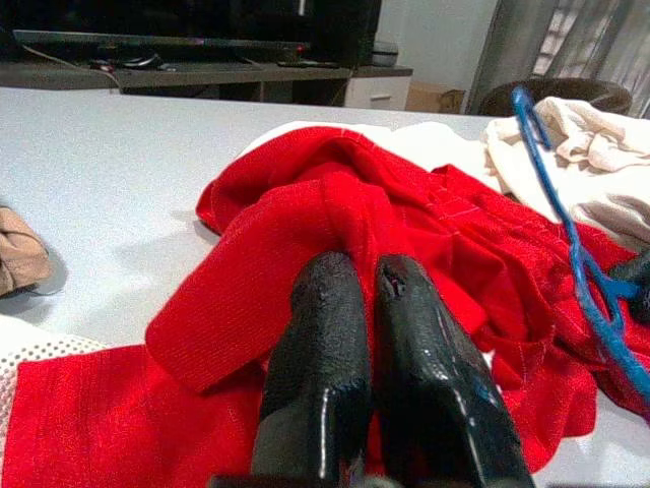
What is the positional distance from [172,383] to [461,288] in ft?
0.35

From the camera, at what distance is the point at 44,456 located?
4.52 inches

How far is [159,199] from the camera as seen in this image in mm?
308

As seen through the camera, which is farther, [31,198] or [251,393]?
[31,198]

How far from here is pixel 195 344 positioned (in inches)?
4.77

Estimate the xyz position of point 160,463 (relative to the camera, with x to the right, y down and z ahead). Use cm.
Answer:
(-4.7, 6.1, 11.5)

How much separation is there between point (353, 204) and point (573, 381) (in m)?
0.12

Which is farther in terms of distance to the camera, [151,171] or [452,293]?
[151,171]

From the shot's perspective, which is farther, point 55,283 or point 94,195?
point 94,195

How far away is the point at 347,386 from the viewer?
0.06 meters

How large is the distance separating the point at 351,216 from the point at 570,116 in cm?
40.3

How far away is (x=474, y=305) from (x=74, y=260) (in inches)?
8.33

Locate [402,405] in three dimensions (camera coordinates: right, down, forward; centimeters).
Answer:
(1.1, 2.5, 6.3)

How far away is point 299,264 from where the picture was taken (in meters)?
0.10

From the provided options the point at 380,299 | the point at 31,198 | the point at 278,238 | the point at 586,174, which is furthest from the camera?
the point at 586,174

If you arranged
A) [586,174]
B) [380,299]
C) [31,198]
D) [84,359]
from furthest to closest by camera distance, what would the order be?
1. [586,174]
2. [31,198]
3. [84,359]
4. [380,299]

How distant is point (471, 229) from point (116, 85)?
124.2 centimetres

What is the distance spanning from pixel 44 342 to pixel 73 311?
4.3cm

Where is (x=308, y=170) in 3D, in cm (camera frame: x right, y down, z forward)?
(-0.9, -3.1, 17.7)

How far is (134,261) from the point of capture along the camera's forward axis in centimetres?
23.7

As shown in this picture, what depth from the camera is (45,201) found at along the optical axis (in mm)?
285

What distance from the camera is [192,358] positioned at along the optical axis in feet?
0.40

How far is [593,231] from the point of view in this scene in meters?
0.26
